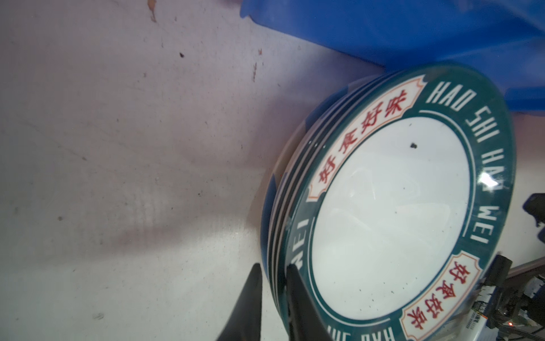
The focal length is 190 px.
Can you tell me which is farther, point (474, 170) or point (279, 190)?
point (474, 170)

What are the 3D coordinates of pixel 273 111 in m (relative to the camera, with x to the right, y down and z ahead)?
(0.000, -0.033, 0.121)

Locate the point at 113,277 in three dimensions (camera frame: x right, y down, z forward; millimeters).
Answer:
(-96, 62, 114)

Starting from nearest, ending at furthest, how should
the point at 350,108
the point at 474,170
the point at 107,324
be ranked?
the point at 350,108 < the point at 107,324 < the point at 474,170

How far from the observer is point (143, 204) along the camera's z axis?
4.33 inches

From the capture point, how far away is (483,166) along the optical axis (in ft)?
0.479

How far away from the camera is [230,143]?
0.387 feet

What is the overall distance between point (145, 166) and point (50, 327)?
10.1 cm

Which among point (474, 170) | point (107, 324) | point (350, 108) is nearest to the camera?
point (350, 108)

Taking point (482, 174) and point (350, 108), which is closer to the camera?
point (350, 108)

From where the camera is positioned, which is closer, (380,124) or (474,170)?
(380,124)

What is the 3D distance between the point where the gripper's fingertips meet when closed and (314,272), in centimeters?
4.3

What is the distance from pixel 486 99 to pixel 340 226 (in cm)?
11.7

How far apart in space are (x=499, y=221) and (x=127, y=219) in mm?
271

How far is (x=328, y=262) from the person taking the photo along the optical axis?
0.425 ft

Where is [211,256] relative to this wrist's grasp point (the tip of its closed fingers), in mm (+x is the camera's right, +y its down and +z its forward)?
(-42, 6, 37)

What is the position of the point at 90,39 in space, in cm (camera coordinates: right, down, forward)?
(-8.5, -5.5, 8.8)

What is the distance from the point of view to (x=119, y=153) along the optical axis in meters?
0.101

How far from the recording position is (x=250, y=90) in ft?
0.375

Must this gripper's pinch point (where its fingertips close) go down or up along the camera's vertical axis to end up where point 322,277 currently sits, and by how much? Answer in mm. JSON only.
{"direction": "down", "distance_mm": 19}

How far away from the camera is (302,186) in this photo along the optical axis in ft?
0.302

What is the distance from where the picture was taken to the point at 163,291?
0.126 m

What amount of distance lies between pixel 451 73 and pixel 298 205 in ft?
0.348

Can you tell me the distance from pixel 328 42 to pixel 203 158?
0.326ft

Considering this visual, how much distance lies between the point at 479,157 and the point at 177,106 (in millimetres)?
211

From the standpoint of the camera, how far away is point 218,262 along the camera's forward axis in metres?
0.134

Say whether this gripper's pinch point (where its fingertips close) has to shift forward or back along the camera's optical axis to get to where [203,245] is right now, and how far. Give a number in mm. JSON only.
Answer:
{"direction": "forward", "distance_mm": 33}
